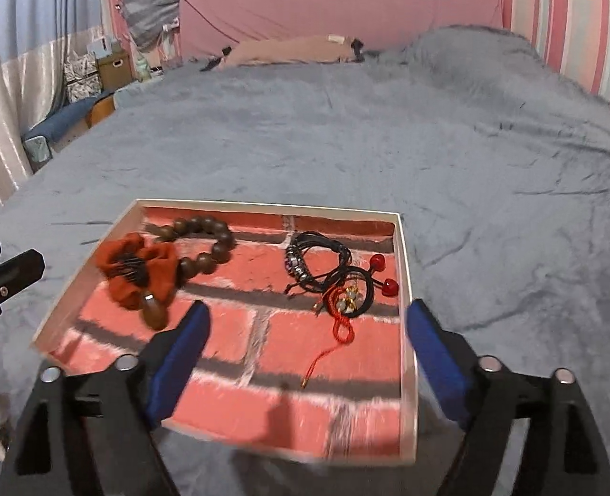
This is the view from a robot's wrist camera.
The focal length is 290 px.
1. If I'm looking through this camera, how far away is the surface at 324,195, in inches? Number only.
15.1
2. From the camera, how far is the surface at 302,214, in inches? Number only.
12.6
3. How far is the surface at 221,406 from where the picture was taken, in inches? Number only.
7.6
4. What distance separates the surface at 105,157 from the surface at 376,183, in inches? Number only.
23.1
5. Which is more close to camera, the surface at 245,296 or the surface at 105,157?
surface at 245,296
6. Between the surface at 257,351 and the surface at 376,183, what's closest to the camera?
surface at 257,351
